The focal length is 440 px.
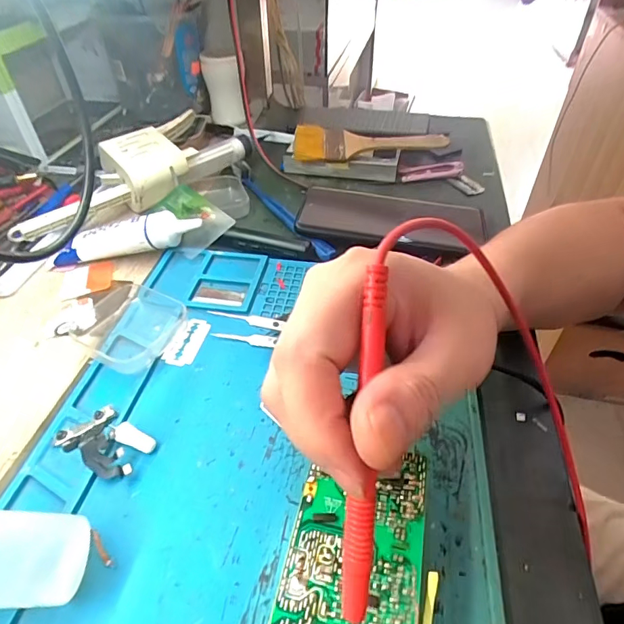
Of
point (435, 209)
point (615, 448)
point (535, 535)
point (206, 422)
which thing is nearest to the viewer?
point (535, 535)

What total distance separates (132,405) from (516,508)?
8.80 inches

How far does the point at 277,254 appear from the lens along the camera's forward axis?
14.77 inches

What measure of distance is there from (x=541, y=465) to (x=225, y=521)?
6.78 inches

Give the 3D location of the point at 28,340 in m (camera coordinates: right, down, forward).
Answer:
(-0.206, 0.021, 0.320)

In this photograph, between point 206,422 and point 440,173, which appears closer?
point 206,422

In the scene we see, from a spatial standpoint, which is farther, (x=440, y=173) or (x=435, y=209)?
(x=440, y=173)

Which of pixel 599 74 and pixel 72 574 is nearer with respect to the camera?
pixel 72 574

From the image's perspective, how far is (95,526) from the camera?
0.22 meters

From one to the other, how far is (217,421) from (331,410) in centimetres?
15.0

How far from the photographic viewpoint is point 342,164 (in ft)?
1.52

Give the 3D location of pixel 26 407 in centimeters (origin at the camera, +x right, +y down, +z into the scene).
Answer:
(-18.1, 6.0, 27.9)

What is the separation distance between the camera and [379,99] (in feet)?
7.47

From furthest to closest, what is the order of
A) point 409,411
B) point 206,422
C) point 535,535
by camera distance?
point 206,422
point 535,535
point 409,411

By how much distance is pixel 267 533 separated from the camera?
21.7cm

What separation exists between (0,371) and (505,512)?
32.5 centimetres

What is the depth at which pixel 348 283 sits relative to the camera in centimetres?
14.5

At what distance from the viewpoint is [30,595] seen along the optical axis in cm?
18.1

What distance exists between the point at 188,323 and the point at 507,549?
0.24 meters

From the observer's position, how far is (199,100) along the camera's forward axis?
1.918 ft

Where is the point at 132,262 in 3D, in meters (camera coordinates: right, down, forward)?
(-0.155, -0.042, 0.379)

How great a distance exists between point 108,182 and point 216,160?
10.8cm

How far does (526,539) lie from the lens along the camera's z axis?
214 mm
